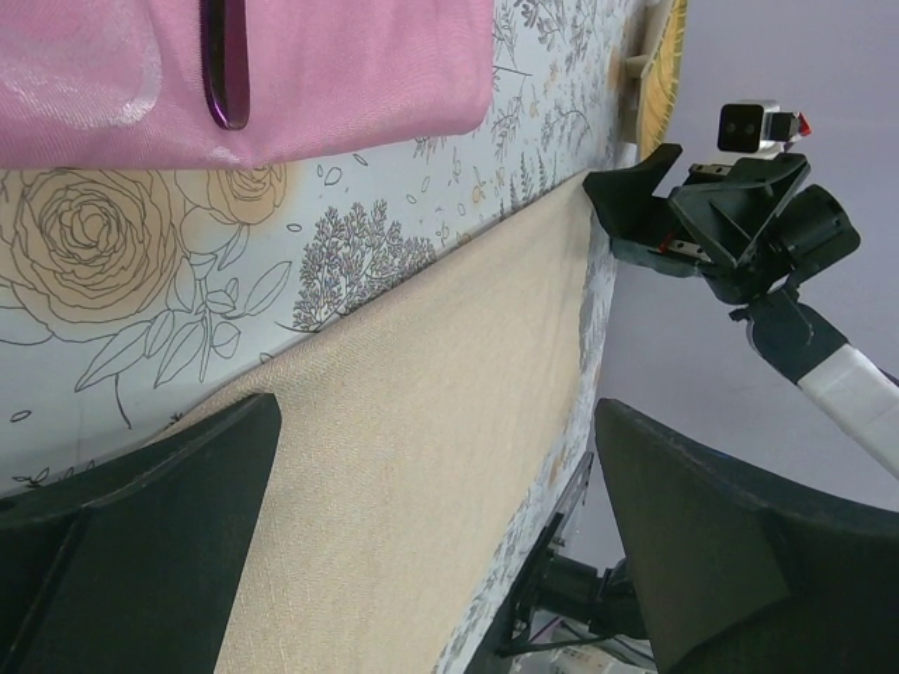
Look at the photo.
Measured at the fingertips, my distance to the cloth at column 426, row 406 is 10.4 cm.
